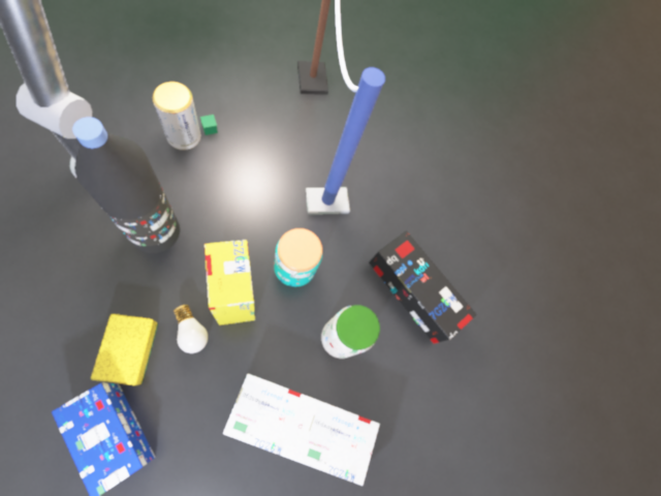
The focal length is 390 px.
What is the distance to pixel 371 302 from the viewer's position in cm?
75.6

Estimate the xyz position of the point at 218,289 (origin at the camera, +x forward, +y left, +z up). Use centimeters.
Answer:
(55.4, 15.8, -5.9)

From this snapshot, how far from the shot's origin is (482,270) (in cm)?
82.1

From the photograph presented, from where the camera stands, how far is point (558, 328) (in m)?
0.806

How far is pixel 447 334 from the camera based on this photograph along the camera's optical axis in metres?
0.687

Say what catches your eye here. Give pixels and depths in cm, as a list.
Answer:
- box [421,288]: 70.7 cm
- bottle [125,186]: 50.0 cm
- sponge [125,349]: 61.9 cm

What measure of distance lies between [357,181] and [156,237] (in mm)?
414

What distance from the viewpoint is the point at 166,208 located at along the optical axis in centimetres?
63.1

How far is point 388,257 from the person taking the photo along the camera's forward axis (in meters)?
0.716

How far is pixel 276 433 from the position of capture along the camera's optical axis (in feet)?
1.953

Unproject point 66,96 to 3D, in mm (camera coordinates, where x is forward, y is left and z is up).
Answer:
(559, 376, 215)

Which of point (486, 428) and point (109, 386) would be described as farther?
point (486, 428)

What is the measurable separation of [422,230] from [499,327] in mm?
244

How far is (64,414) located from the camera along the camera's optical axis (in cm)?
54.6

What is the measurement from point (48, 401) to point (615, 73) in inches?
59.53

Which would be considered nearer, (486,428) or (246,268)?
(246,268)

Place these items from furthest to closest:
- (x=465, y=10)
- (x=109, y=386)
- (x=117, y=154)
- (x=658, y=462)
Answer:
(x=465, y=10), (x=658, y=462), (x=109, y=386), (x=117, y=154)

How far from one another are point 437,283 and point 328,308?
0.205 meters
